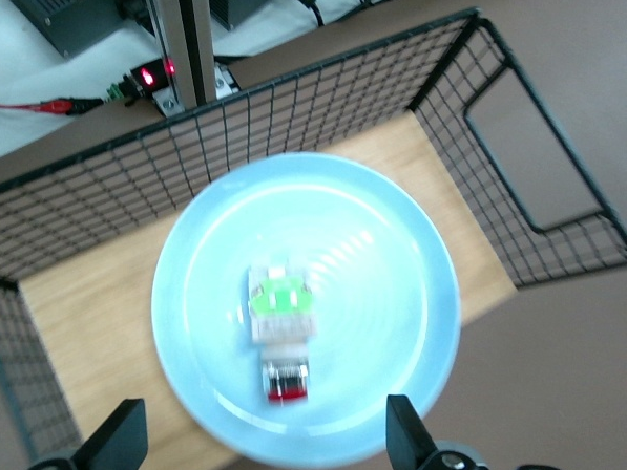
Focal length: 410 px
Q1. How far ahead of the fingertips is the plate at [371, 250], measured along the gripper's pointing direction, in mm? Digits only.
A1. 112

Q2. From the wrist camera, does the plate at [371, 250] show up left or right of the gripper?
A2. right

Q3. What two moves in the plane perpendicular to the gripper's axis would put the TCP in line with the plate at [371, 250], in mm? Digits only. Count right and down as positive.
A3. 61, -54

